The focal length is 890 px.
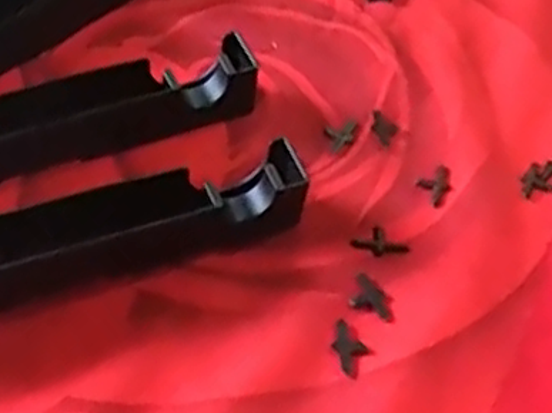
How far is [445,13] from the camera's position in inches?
17.45

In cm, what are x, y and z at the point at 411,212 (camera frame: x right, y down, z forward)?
(5.5, 0.2, 36.9)

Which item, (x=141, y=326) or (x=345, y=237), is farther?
(x=345, y=237)

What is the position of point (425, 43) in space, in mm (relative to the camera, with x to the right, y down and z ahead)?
(70, -78, 428)

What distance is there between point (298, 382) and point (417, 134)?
13.1cm

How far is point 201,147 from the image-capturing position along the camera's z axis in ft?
1.26

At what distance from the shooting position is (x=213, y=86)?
0.39 meters

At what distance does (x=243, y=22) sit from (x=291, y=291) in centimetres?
15.1

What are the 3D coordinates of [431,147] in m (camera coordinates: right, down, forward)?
(0.066, -0.026, 0.389)

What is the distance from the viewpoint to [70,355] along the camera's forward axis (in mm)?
318

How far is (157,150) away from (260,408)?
0.413ft

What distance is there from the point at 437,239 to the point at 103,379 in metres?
0.14

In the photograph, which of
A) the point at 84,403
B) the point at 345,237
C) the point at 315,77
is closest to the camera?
the point at 84,403

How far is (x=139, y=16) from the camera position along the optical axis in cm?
42.7

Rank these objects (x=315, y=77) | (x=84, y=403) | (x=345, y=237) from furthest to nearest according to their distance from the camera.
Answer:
(x=315, y=77), (x=345, y=237), (x=84, y=403)

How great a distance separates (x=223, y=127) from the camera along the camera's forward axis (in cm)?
38.9

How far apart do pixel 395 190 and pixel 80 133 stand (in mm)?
134

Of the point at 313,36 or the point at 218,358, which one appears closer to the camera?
the point at 218,358

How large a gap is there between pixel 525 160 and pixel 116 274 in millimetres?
182

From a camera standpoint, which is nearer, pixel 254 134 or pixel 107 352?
pixel 107 352

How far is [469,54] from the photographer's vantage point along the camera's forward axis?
426 millimetres

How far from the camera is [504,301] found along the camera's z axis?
1.132 ft

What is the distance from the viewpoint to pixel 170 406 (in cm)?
31.2
